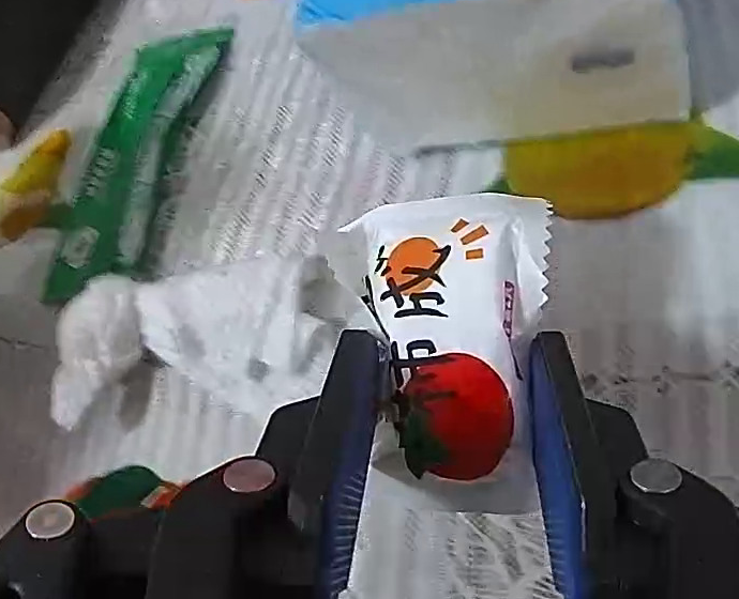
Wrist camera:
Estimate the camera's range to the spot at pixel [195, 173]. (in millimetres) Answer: That's 222 millimetres.
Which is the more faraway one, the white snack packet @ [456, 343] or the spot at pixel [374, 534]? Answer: My answer is the spot at pixel [374, 534].
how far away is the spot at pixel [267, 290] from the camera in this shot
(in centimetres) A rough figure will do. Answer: It's about 17 centimetres away.
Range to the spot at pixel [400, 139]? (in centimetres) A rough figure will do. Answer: Around 18 centimetres.
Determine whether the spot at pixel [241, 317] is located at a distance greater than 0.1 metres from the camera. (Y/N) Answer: Y
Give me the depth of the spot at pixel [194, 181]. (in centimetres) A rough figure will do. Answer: The spot at pixel [194, 181] sits about 22 centimetres away.
